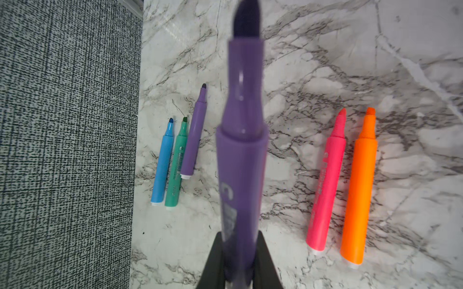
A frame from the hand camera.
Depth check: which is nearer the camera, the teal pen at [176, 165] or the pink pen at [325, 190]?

The pink pen

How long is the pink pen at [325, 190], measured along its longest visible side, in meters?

Approximately 0.120 meters

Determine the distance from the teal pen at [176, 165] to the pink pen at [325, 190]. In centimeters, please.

Approximately 18.1 centimeters

